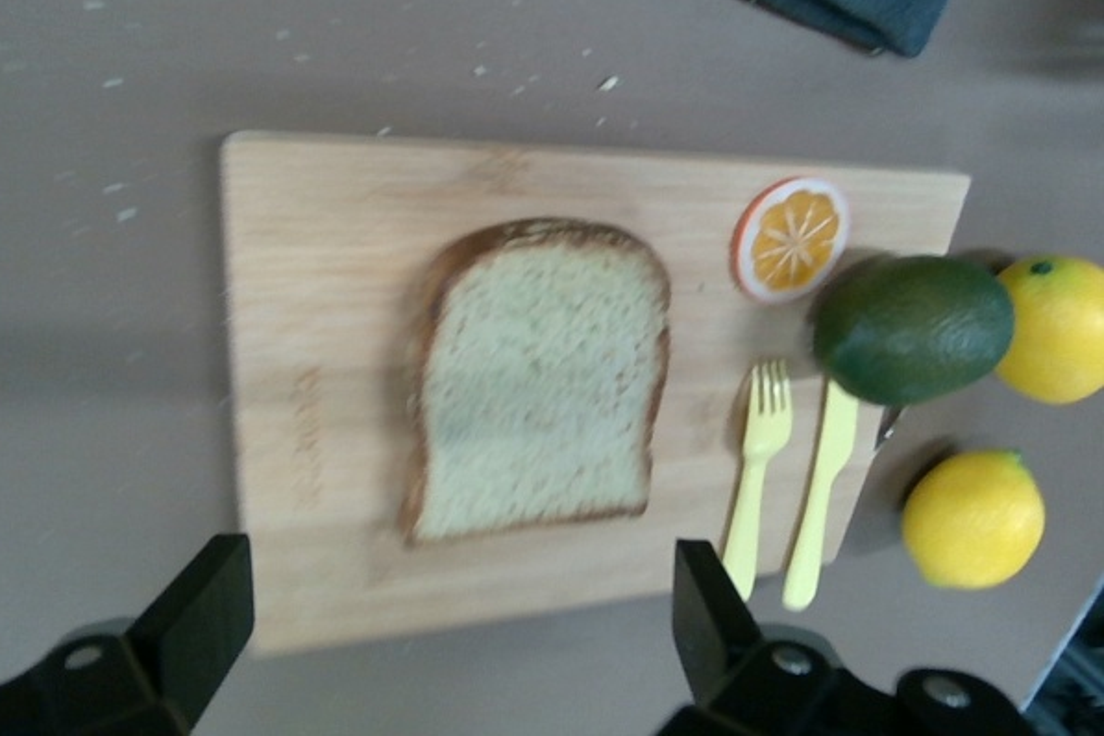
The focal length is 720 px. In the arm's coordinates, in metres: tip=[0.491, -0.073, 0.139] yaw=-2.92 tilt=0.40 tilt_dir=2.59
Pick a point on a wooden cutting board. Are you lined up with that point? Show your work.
Wooden cutting board: pixel (337, 219)
Where the gripper would land: (388, 326)
Error right in the image ≈ -0.015 m
Error up in the image ≈ 0.045 m
Image right, in the arm's axes = (cos(yaw), sin(yaw)) = (cos(-2.92), sin(-2.92)) = (-0.976, -0.220)
Image up, in the arm's axes = (-sin(yaw), cos(yaw)) = (0.220, -0.976)
Move = error right × image right + error up × image up = -0.015 × (-0.976, -0.220) + 0.045 × (0.220, -0.976) = (0.025, -0.041) m
Target = tip + move = (0.491, -0.073) + (0.025, -0.041) = (0.516, -0.114) m
Distance to move = √(0.025² + (-0.041)²) = 0.048 m
Lined up (within 0.02 m)? 0.048 ≥ 0.02, so no
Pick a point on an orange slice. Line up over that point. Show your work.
Orange slice: pixel (794, 232)
Where the gripper would land: (388, 326)
Error right in the image ≈ 0.177 m
Error up in the image ≈ 0.024 m
Image right, in the arm's axes = (cos(yaw), sin(yaw)) = (cos(-2.92), sin(-2.92)) = (-0.976, -0.220)
Image up, in the arm's axes = (-sin(yaw), cos(yaw)) = (0.220, -0.976)
Move = error right × image right + error up × image up = 0.177 × (-0.976, -0.220) + 0.024 × (0.220, -0.976) = (-0.167, -0.062) m
Target = tip + move = (0.491, -0.073) + (-0.167, -0.062) = (0.324, -0.135) m
Distance to move = √((-0.167)² + (-0.062)²) = 0.178 m
Lined up already (within 0.02 m)? 0.178 ≥ 0.02, so no
